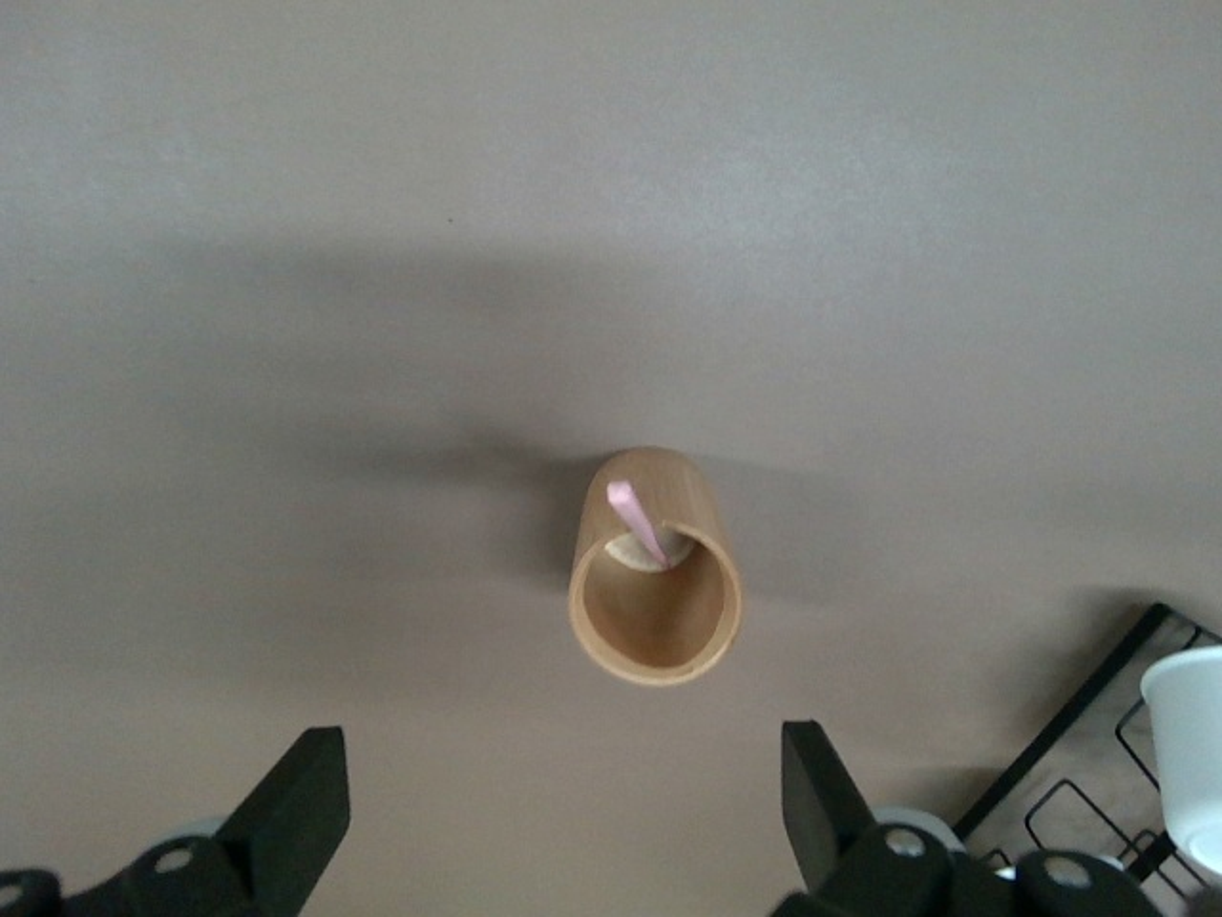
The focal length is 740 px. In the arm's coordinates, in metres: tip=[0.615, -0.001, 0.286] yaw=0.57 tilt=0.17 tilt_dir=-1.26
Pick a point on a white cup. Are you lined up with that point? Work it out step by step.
White cup: at (1192, 747)
Spot straight below the gripper: (613, 428)
Gap right in the picture: about 0.287 m
Gap up in the picture: about -0.138 m
Picture right, in the arm's axes = (cos(yaw), sin(yaw)) = (cos(0.57), sin(0.57)) = (0.842, 0.540)
Picture up, in the arm's axes = (-sin(yaw), cos(yaw)) = (-0.540, 0.842)
Move = gap right * picture right + gap up * picture up = 0.287 * (0.842, 0.540) + (-0.138) * (-0.540, 0.842) = (0.316, 0.039) m
Goal = tip + move = (0.615, -0.001) + (0.316, 0.039) = (0.931, 0.038) m
Distance to move = sqrt(0.316^2 + 0.039^2) = 0.318 m
Lined up (within 0.02 m)? 0.318 >= 0.02, so no
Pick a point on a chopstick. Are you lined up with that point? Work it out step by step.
Chopstick: at (631, 512)
Spot straight below the gripper: (613, 428)
Gap right in the picture: about 0.012 m
Gap up in the picture: about -0.011 m
Picture right, in the arm's axes = (cos(yaw), sin(yaw)) = (cos(0.57), sin(0.57)) = (0.842, 0.540)
Picture up, in the arm's axes = (-sin(yaw), cos(yaw)) = (-0.540, 0.842)
Move = gap right * picture right + gap up * picture up = 0.012 * (0.842, 0.540) + (-0.011) * (-0.540, 0.842) = (0.016, -0.003) m
Goal = tip + move = (0.615, -0.001) + (0.016, -0.003) = (0.631, -0.004) m
Distance to move = sqrt(0.016^2 + (-0.003)^2) = 0.016 m
Lined up (within 0.02 m)? 0.016 < 0.02, so yes
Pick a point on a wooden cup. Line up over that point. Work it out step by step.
Wooden cup: at (655, 574)
Spot straight below the gripper: (613, 428)
Gap right in the picture: about 0.025 m
Gap up in the picture: about -0.086 m
Picture right, in the arm's axes = (cos(yaw), sin(yaw)) = (cos(0.57), sin(0.57)) = (0.842, 0.540)
Picture up, in the arm's axes = (-sin(yaw), cos(yaw)) = (-0.540, 0.842)
Move = gap right * picture right + gap up * picture up = 0.025 * (0.842, 0.540) + (-0.086) * (-0.540, 0.842) = (0.067, -0.059) m
Goal = tip + move = (0.615, -0.001) + (0.067, -0.059) = (0.682, -0.060) m
Distance to move = sqrt(0.067^2 + (-0.059)^2) = 0.089 m
Lined up to begin with (within 0.02 m)? 0.089 >= 0.02, so no
